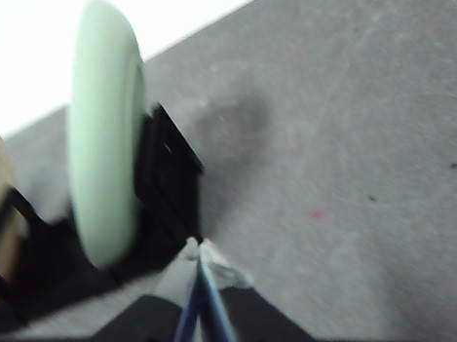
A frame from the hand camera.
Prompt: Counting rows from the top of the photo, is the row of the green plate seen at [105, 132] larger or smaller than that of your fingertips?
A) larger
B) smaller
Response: B)

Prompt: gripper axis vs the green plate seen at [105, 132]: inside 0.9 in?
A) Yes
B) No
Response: B)

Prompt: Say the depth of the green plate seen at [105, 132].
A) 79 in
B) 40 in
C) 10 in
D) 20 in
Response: C)

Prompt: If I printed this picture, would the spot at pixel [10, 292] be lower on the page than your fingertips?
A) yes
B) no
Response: A)

